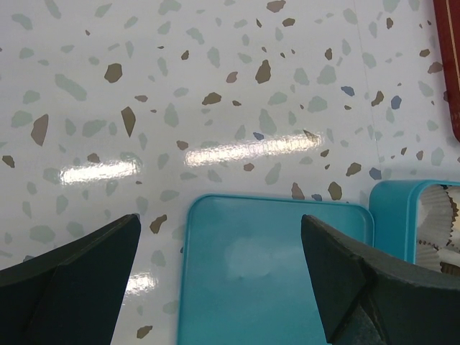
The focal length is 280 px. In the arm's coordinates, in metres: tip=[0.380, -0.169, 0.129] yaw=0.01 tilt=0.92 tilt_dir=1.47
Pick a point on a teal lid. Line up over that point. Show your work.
Teal lid: pixel (246, 291)
Going straight down, the gripper lands at: (206, 209)
Gap right in the picture ≈ 0.038 m
Gap up in the picture ≈ -0.077 m
Picture right, in the arm's axes = (cos(yaw), sin(yaw)) = (cos(0.01), sin(0.01)) = (1.000, 0.010)
Picture up, in the arm's axes = (-sin(yaw), cos(yaw)) = (-0.010, 1.000)
Move = gap right × picture right + gap up × picture up = 0.038 × (1.000, 0.010) + (-0.077) × (-0.010, 1.000) = (0.039, -0.077) m
Target = tip + move = (0.380, -0.169) + (0.039, -0.077) = (0.419, -0.246) m
Distance to move = √(0.039² + (-0.077)²) = 0.086 m
Lined up to begin with (within 0.02 m)? 0.086 ≥ 0.02, so no
